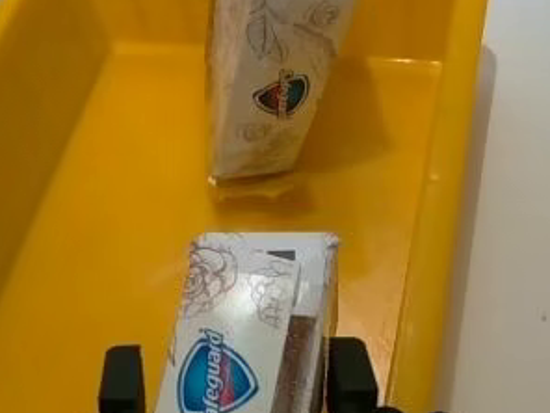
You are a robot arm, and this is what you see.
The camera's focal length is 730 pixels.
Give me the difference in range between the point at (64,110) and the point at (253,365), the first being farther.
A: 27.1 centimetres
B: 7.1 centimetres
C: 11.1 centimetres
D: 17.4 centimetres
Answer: D
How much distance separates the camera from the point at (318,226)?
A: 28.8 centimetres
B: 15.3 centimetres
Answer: A
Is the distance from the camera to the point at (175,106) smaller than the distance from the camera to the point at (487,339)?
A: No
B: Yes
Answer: A
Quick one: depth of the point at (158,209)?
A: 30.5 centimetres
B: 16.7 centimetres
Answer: A
